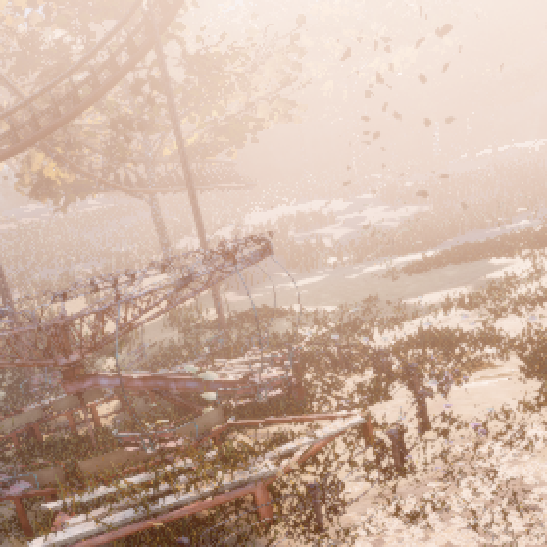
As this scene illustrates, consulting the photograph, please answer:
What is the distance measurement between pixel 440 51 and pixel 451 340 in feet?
264

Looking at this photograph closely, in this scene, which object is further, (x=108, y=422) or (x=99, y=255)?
(x=99, y=255)

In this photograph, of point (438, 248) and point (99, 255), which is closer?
point (438, 248)

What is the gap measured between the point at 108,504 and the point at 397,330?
1315 centimetres

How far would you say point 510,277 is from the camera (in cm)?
2237

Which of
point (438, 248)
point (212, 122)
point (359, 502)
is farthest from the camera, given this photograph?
point (438, 248)

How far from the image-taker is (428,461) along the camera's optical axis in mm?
10274

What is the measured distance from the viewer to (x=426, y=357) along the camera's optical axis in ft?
53.2

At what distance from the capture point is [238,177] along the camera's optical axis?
4789 centimetres

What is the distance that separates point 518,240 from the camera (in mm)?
28376

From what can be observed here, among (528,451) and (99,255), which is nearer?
(528,451)

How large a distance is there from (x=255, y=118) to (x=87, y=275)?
64.8 ft

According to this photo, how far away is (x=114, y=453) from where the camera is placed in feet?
34.4

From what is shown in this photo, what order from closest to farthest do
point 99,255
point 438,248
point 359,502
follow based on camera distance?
1. point 359,502
2. point 438,248
3. point 99,255

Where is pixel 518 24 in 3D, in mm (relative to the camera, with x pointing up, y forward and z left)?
(21093, 68058, -20631)

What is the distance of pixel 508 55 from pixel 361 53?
17.4 m

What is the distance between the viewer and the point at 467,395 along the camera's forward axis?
43.4 feet

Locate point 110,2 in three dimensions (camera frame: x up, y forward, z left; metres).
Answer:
(12.08, 30.81, 7.74)

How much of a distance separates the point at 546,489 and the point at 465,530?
1425 millimetres

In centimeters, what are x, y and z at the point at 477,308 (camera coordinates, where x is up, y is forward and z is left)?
(-126, 2026, -573)

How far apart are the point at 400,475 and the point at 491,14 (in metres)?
68.7

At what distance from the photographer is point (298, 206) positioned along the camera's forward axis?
62.4 m

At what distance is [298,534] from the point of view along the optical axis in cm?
824
